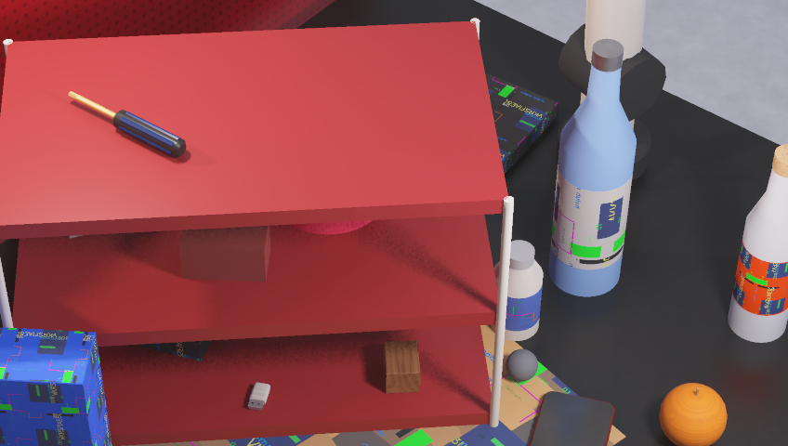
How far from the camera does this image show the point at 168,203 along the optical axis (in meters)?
1.65

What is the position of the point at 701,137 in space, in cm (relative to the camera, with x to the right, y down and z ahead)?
(35.4, -9.8, 218.3)

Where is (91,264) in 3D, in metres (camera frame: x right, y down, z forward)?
(-0.287, 0.039, 1.798)

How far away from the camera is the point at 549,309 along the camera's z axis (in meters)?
1.98

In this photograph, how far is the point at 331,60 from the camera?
179.9 cm

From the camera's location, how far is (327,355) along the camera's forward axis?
190.7 cm

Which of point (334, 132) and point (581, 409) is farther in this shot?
point (581, 409)

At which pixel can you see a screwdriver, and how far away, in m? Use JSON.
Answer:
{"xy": [139, 128], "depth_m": 1.698}

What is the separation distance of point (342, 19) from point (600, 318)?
58.1cm

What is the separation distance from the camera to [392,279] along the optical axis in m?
1.79

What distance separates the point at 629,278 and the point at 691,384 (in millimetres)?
210

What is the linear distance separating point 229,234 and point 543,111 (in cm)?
54.3

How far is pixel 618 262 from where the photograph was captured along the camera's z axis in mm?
1984

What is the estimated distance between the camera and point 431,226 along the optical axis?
1.84 metres

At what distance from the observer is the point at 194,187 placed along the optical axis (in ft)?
5.47

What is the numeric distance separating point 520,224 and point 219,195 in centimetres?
50.8

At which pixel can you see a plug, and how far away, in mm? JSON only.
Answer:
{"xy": [258, 396], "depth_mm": 1857}

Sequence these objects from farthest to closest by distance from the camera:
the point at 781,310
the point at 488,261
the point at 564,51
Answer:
the point at 564,51 → the point at 781,310 → the point at 488,261

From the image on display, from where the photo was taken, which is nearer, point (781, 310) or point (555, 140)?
point (781, 310)
